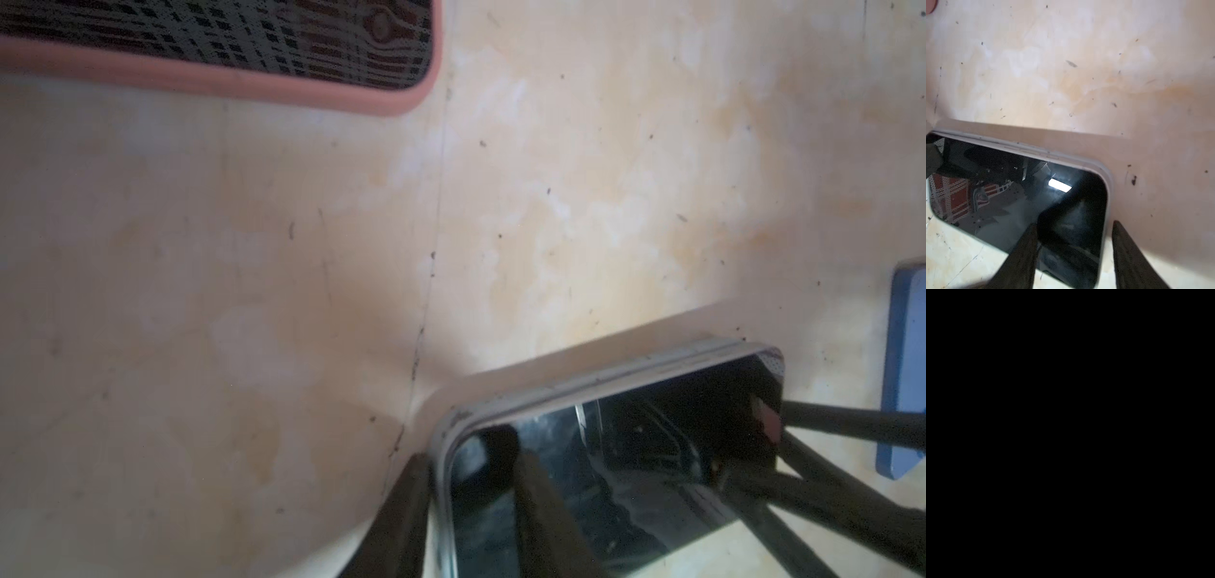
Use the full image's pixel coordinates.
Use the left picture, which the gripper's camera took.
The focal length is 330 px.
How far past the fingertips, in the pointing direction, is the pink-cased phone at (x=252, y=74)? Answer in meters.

0.015

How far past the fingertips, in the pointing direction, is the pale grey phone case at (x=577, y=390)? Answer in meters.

0.024

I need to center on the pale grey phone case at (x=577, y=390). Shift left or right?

right

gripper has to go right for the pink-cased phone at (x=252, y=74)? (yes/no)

No.

